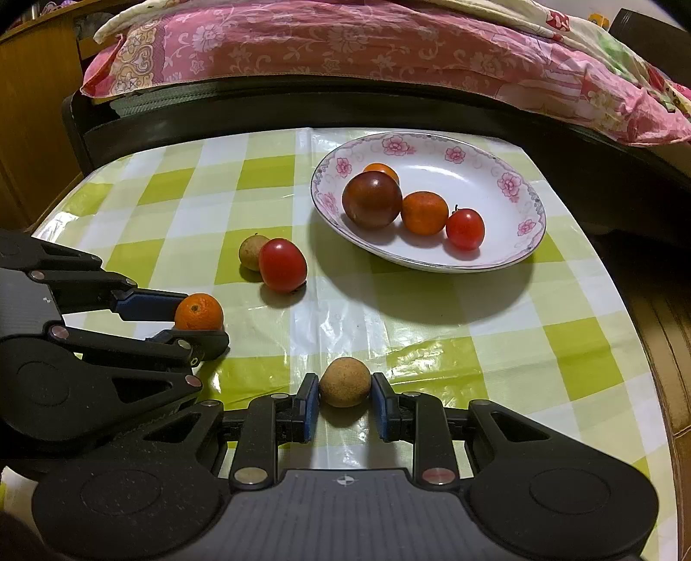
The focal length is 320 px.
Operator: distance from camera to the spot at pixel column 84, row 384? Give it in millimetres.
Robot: 69 mm
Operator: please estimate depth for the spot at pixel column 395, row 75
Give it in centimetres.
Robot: 29.5 cm
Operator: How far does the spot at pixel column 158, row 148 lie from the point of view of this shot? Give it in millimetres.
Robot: 325 mm
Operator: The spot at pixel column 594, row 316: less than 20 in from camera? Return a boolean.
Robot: true
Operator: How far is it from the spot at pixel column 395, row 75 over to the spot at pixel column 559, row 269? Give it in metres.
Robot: 0.273 m
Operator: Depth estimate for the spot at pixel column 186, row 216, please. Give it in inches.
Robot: 9.9 in
